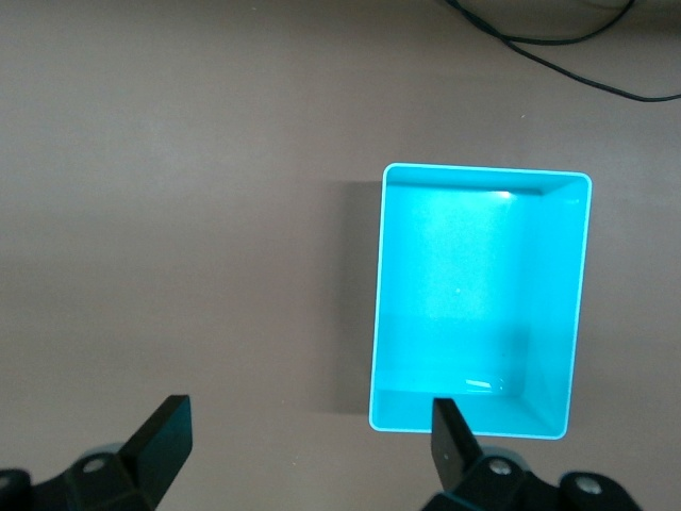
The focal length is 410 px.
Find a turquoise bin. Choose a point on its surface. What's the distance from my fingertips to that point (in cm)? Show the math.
Where the fingertips would meet: pixel (315, 407), depth ≈ 16.4 cm
Turquoise bin: pixel (483, 245), depth ≈ 57.6 cm
Ahead = object depth − fingertip depth = 57.6 − 16.4 = 41.2 cm
Right of the fingertips ≈ 20.8 cm
Down from the fingertips ≈ -7.6 cm
Straight-line distance = √(ahead² + right² + down²) = √(41.2² + 20.8² + (-7.6)²) = 46.8 cm
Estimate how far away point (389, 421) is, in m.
0.51
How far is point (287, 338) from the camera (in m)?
0.59
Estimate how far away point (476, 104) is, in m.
0.56
